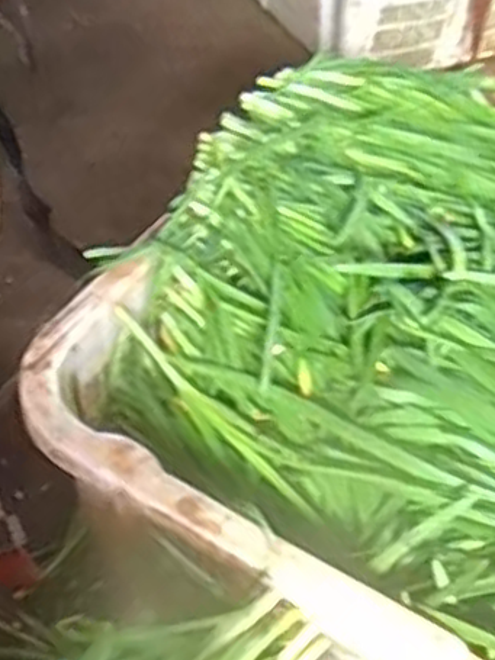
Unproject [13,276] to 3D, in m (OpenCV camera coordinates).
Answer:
(-0.287, -0.067, 1.126)

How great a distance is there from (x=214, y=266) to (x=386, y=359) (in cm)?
14.2

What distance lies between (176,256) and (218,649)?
28.8 cm

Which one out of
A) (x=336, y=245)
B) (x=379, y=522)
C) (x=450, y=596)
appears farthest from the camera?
(x=336, y=245)

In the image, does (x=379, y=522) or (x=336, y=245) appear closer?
(x=379, y=522)

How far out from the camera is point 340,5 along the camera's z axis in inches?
51.79

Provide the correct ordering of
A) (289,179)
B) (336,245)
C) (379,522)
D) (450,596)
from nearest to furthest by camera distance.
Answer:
(450,596) < (379,522) < (336,245) < (289,179)

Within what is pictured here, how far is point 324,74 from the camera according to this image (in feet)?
2.432

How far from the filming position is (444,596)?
1.611 feet

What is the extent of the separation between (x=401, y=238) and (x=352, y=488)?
0.574ft

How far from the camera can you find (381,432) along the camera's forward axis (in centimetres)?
55.1

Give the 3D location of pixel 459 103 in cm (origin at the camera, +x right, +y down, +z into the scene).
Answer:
(17.0, -18.2, 71.5)

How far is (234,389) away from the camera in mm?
602

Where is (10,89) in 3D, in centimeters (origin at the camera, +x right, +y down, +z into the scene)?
(-35.6, -36.4, 136.5)

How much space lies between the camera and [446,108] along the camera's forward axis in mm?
709

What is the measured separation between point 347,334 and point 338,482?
93 millimetres

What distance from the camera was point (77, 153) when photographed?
1326mm

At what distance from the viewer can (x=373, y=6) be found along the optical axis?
131.0cm

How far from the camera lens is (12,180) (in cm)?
116.6

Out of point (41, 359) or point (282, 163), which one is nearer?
point (41, 359)

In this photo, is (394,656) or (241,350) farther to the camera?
(394,656)

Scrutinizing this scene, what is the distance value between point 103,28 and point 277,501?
1.162 m

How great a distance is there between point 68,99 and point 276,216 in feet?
2.884
